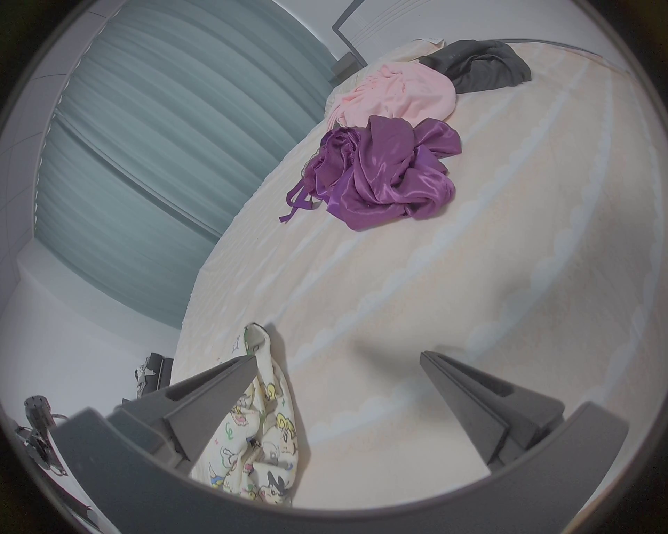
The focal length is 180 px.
Operator: Is it more than 40 cm from the camera to the surface at column 426, row 142? Answer yes or no.
Robot: no
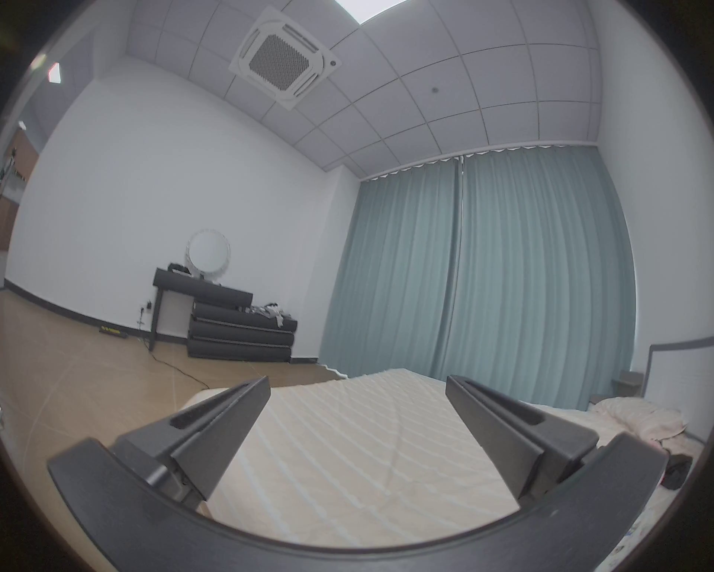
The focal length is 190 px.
Operator: Is it more than 100 cm from the camera to the surface at column 241, row 136? Answer yes or no.
Robot: yes
